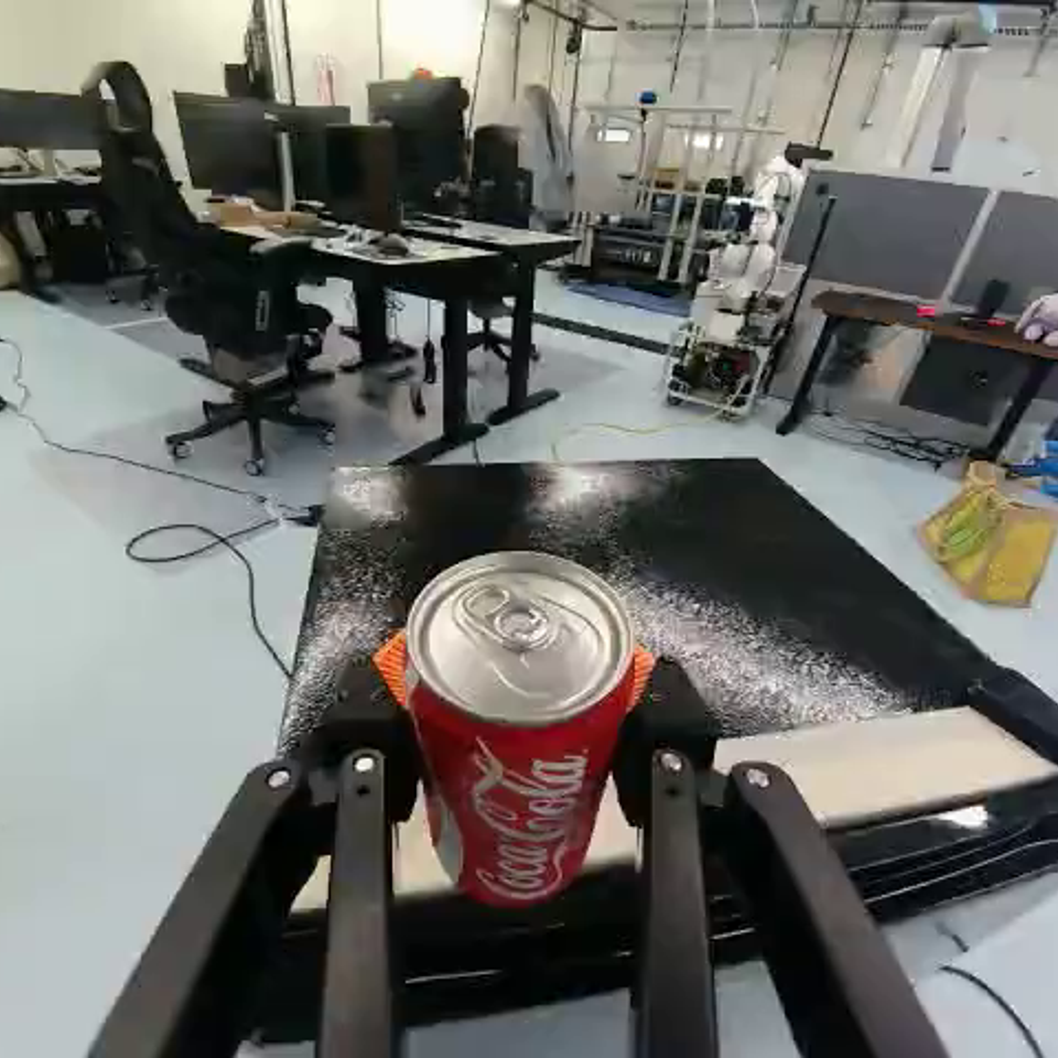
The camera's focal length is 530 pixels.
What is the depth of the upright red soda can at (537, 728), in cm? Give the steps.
True size: about 5.1 cm
Opposite edges: (415, 728), (618, 728)
Apparent size = 618 - 415 = 203 px
Distance = focal length * true size / apparent size = 530 * 5.1 / 203 = 13.3 cm
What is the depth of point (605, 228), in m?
5.415
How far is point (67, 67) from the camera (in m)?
3.738
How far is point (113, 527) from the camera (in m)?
1.667
